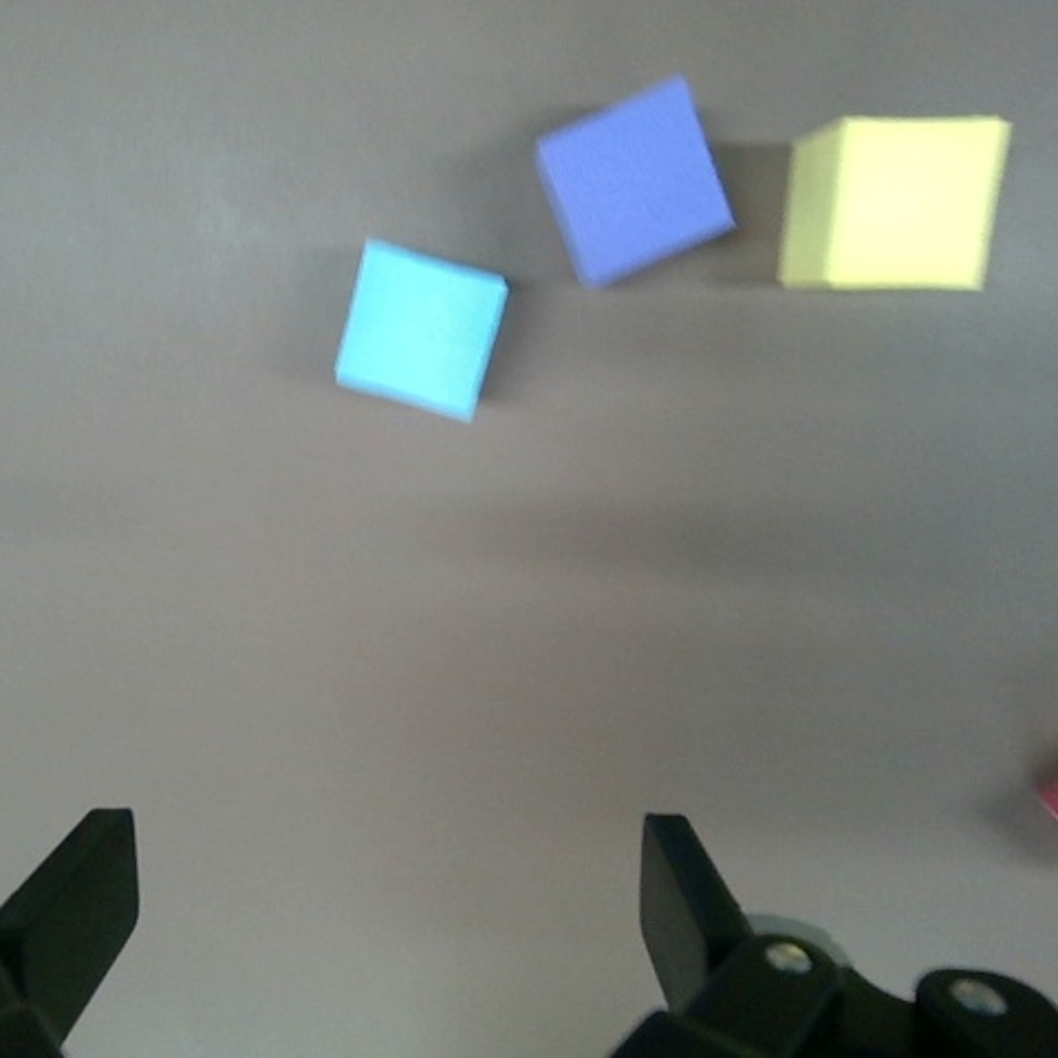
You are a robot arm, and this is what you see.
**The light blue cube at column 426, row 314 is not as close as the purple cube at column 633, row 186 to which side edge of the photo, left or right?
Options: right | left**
right

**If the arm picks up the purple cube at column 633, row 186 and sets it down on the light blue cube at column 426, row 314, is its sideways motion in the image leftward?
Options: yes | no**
yes

